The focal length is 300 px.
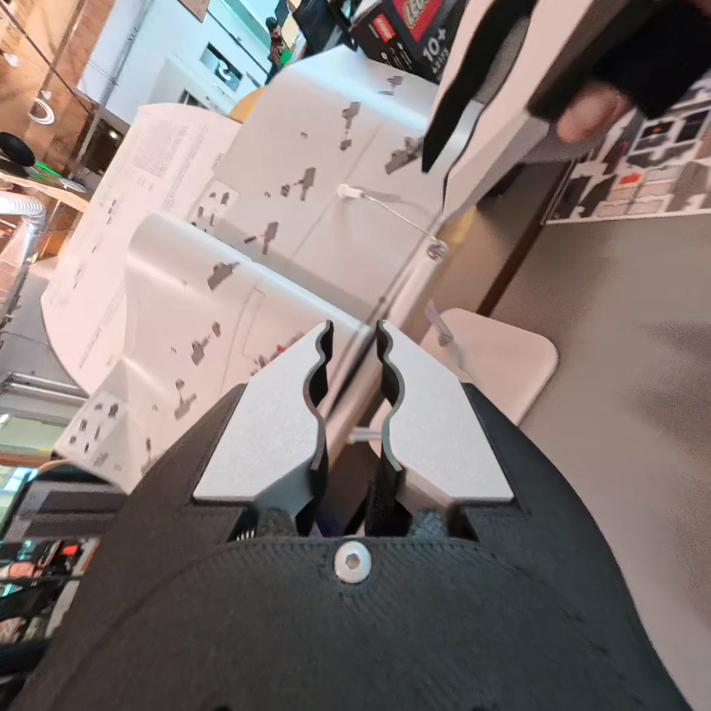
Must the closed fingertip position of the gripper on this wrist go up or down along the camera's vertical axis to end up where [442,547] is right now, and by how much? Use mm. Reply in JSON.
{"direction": "down", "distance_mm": 48}

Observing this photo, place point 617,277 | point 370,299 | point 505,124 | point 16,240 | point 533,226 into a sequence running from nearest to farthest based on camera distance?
point 505,124
point 370,299
point 617,277
point 533,226
point 16,240

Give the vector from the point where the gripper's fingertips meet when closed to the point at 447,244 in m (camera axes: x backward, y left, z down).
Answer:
(-0.082, -0.072, -0.071)

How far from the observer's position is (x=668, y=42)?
3.64 inches

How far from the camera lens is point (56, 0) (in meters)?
3.955

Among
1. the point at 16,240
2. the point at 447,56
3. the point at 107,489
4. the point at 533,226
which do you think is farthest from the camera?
the point at 16,240

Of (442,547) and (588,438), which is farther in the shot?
(588,438)

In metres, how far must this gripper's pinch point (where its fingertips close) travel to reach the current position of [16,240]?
7.086

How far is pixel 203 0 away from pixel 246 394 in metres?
4.429

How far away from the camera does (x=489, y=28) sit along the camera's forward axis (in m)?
0.132

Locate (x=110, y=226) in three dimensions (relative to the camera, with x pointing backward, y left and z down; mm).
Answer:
(-317, 260, -137)

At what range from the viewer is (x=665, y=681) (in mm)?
41

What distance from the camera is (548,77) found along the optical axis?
0.101 metres

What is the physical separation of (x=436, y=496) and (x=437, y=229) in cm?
21.2

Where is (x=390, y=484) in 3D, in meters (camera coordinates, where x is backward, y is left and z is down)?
(-0.074, -0.009, 0.032)

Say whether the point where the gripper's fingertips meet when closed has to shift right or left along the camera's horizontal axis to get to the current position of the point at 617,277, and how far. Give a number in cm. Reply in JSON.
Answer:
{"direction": "right", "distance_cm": 24.9}

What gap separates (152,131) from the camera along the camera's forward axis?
1.038 feet

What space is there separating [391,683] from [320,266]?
23.1 cm

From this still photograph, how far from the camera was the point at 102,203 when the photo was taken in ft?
1.136

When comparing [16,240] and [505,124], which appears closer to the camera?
[505,124]

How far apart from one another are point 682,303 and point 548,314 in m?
0.095

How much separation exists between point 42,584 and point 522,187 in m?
5.872

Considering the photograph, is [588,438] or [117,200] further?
[117,200]

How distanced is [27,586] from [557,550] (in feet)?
19.145

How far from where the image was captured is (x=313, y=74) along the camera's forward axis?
261mm

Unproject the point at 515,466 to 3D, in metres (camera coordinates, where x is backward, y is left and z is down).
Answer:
(-0.069, -0.037, 0.026)

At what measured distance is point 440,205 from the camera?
0.229m
